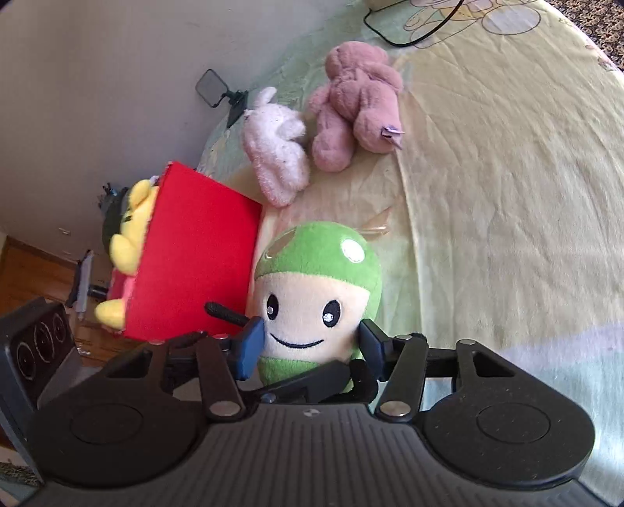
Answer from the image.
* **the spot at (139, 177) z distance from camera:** 954 millimeters
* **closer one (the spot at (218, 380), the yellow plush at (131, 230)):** The spot at (218, 380)
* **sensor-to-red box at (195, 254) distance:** 292 millimeters
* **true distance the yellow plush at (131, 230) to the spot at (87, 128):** 811 millimeters
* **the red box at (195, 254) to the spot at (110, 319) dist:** 118 millimeters
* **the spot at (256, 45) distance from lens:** 512 millimeters
